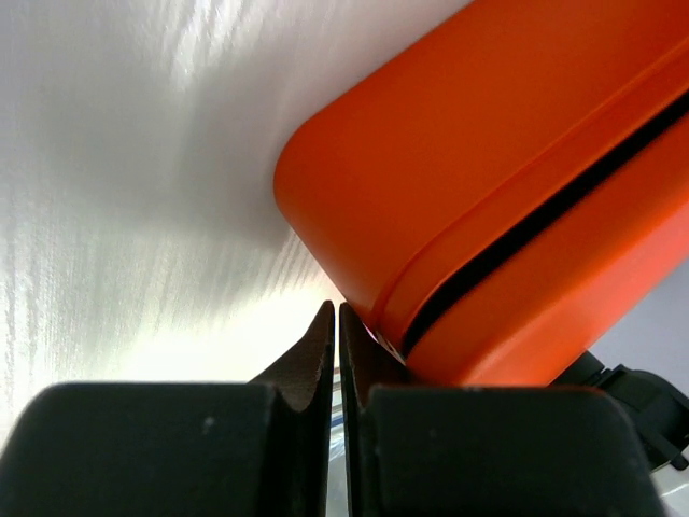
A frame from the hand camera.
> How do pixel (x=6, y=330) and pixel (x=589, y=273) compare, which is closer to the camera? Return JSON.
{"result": "pixel (x=589, y=273)"}
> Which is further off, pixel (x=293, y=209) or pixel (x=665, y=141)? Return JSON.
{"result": "pixel (x=293, y=209)"}
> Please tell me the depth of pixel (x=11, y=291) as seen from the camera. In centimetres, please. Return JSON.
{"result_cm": 9.8}
